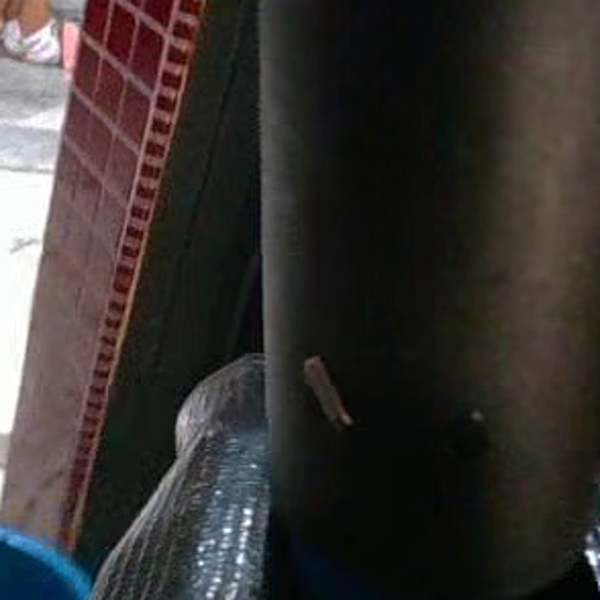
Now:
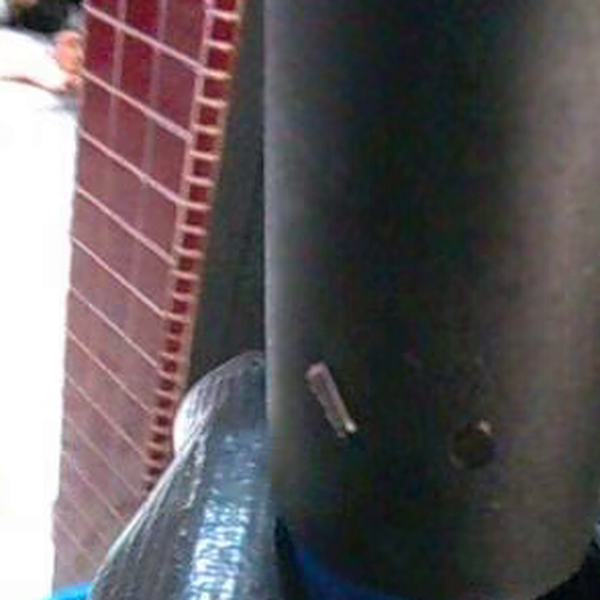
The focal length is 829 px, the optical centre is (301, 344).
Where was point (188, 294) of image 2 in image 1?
[138, 241]
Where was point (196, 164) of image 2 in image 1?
[155, 121]
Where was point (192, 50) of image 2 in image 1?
[164, 21]
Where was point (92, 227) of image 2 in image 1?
[71, 169]
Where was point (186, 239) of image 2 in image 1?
[140, 189]
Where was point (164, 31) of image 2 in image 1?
[144, 4]
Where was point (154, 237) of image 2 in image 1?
[117, 185]
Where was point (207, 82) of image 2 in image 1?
[171, 50]
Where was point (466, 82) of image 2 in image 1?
on the gripper
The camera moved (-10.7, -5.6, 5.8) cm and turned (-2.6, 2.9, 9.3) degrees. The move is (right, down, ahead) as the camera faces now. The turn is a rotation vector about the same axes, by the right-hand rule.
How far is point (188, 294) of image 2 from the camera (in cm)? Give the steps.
Same point in image 1: (138, 241)
Lens distortion: small
With the camera's turn undone = (138, 241) rotated by (2.6, -2.9, -9.3) degrees = (75, 233)
Disparity in x = 75 - 188 = -113 px
Pixels from centre = 75 - 301 = -226 px
Depth = (focal length * move right - pixels from centre * move ahead) / disparity = (829 * (-10.7) - (-226) * 5.8) / (-113) = (-8870.3 - (-1310.8)) / (-113) = -7559.5 / (-113) = 66.9 cm
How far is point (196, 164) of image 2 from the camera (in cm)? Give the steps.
Same point in image 1: (155, 121)
Lens distortion: small
With the camera's turn undone = (155, 121) rotated by (2.6, -2.9, -9.3) degrees = (71, 108)
Disparity in x = 71 - 196 = -125 px
Pixels from centre = 71 - 301 = -230 px
Depth = (focal length * move right - pixels from centre * move ahead) / disparity = (829 * (-10.7) - (-230) * 5.8) / (-125) = (-8870.3 - (-1334)) / (-125) = -7536.3 / (-125) = 60.3 cm
